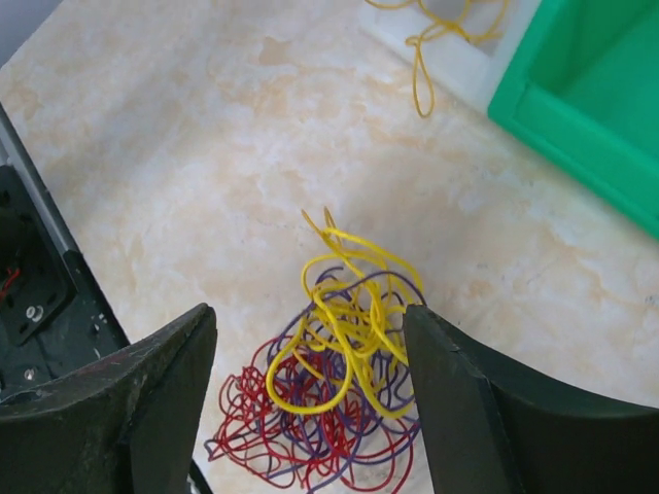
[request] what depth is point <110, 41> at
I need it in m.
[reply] 0.470 m
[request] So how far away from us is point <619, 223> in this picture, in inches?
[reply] 9.6 in
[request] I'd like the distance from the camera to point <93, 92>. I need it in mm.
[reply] 454 mm
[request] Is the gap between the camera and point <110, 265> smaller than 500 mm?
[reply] Yes
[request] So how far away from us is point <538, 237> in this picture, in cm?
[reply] 25.8 cm
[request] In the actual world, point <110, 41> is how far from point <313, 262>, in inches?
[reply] 14.2 in
